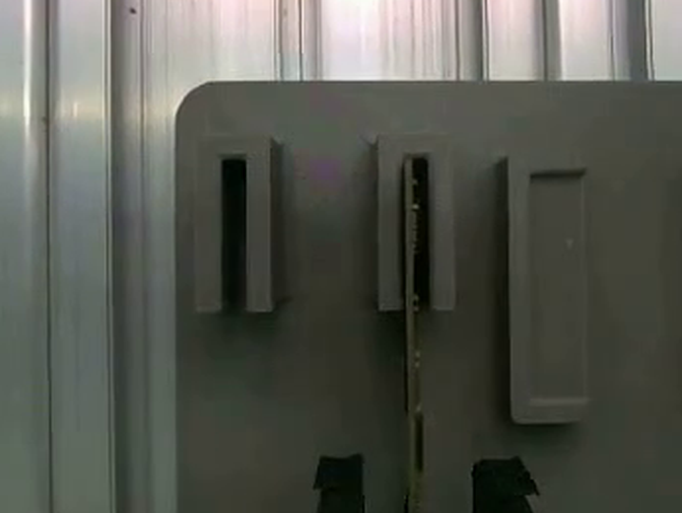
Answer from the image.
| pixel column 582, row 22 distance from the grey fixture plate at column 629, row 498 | 4 inches |
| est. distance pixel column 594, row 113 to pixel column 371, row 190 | 2 inches |
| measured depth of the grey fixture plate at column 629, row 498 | 7 inches |
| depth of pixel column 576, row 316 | 7 inches |
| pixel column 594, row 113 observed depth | 7 inches |
